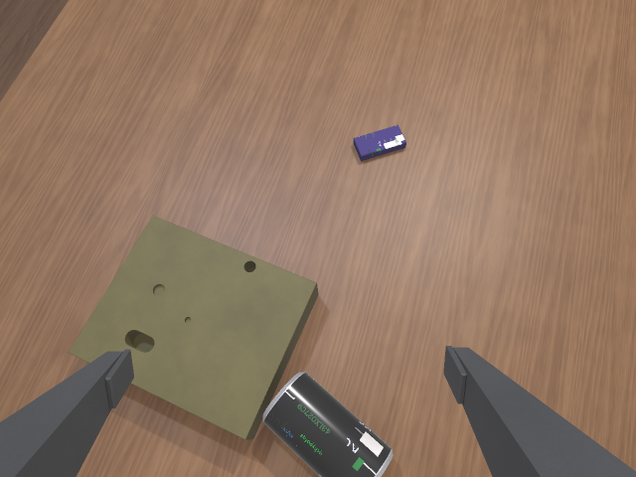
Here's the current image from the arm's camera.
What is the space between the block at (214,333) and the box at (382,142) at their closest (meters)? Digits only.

0.190

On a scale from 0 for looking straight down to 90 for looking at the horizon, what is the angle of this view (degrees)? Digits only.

22

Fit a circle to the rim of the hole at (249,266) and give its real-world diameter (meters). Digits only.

0.014

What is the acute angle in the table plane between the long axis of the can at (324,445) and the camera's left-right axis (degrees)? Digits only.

41

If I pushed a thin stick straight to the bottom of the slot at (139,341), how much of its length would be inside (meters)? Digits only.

0.023

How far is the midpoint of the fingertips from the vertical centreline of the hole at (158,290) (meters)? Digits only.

0.220

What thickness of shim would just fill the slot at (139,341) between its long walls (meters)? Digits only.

0.018

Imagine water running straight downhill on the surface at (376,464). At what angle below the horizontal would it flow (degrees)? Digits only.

20

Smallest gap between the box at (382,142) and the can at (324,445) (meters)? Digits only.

0.285

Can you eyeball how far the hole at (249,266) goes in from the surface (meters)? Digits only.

0.023

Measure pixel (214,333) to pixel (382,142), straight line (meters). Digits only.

0.325

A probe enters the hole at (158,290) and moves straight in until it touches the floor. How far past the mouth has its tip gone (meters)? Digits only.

0.004

